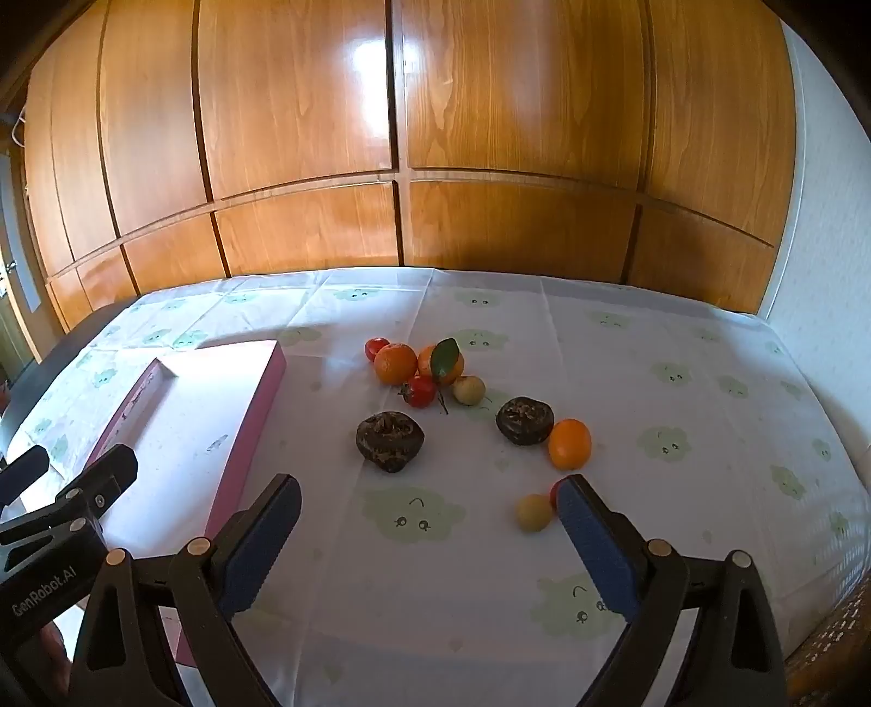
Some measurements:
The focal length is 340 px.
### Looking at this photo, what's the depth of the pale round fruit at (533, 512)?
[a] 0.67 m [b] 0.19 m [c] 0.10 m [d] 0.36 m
b

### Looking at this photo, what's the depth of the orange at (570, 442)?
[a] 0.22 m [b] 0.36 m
a

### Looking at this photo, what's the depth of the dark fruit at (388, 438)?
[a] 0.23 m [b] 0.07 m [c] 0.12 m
a

